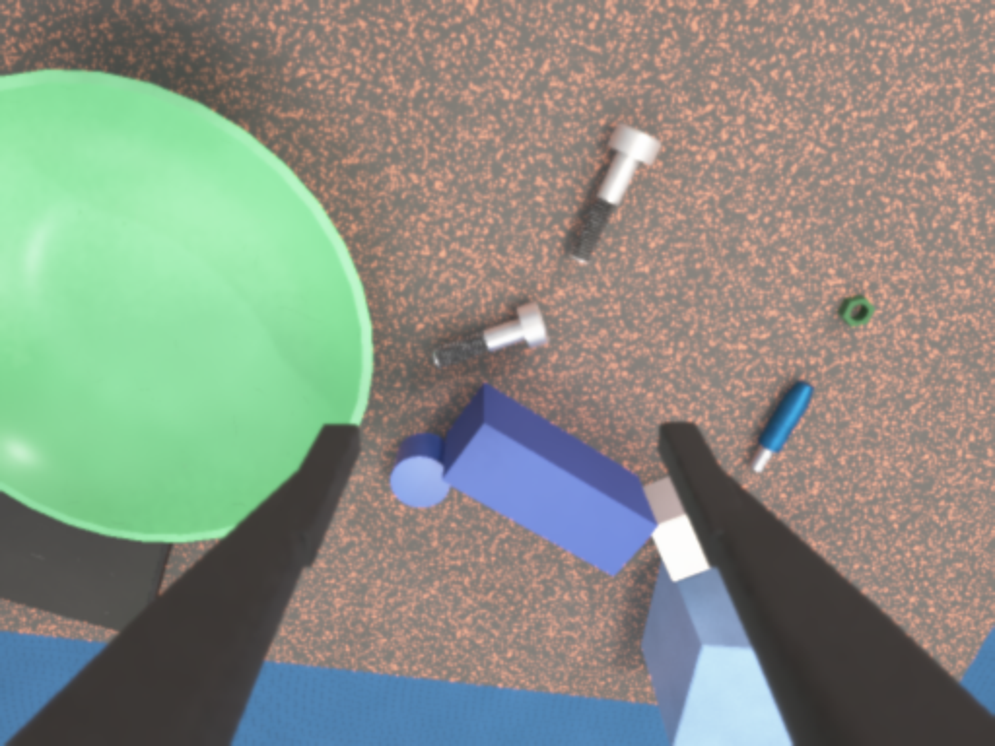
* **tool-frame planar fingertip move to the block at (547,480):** 1.3 centimeters right, 4.8 centimeters down.
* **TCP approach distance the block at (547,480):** 5.7 centimeters.
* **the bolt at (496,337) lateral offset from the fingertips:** 0.4 centimeters left.
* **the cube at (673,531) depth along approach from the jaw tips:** 6.6 centimeters.
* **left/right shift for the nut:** 12.6 centimeters right.
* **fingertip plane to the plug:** 8.5 centimeters.
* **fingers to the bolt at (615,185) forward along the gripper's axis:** 8.1 centimeters.
